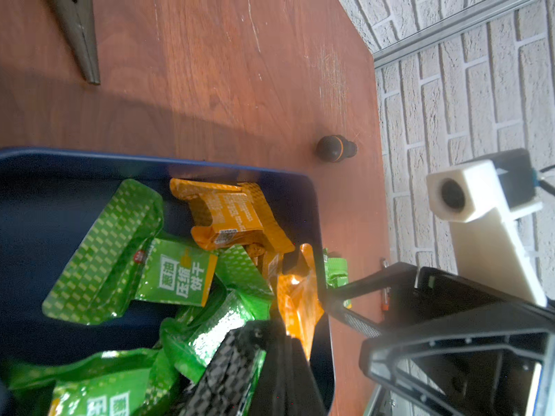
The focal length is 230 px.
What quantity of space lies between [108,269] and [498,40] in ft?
2.735

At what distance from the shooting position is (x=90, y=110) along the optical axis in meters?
0.130

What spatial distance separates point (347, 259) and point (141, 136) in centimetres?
32.8

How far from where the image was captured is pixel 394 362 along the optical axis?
0.393 ft

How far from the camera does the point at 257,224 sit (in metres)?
0.174

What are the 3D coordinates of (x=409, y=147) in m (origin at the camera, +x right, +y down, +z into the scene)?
(0.372, -0.159, 0.644)

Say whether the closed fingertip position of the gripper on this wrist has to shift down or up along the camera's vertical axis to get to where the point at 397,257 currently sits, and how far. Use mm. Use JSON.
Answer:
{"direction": "down", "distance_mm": 84}

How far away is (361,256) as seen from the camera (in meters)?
0.430

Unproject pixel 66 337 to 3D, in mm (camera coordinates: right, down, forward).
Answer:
(-99, 57, 112)

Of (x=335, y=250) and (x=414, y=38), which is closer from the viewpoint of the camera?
(x=335, y=250)

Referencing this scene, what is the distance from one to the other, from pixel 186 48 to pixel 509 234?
246mm

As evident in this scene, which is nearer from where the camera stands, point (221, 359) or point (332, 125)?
point (221, 359)

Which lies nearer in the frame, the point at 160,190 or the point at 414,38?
the point at 160,190

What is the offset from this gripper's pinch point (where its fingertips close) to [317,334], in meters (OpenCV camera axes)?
(0.032, 0.054, 0.111)

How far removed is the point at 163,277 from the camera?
0.415ft

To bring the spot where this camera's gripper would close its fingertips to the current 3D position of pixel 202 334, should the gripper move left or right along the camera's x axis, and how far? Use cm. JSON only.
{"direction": "left", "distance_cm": 4.9}

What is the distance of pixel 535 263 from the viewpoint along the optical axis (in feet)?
1.618

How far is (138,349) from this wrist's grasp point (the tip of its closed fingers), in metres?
0.083

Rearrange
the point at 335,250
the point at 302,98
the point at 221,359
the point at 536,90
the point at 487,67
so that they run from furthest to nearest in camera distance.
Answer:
the point at 487,67, the point at 536,90, the point at 335,250, the point at 302,98, the point at 221,359

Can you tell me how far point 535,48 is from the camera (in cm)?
49.4

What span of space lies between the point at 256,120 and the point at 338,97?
0.775 feet

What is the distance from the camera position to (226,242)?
156 millimetres

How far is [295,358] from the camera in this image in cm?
7.7

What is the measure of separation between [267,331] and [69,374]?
3.13 inches

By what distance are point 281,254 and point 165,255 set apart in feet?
0.292

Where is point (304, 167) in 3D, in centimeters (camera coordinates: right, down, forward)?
(3.4, -4.7, 29.8)

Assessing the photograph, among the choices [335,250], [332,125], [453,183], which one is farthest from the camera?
[332,125]
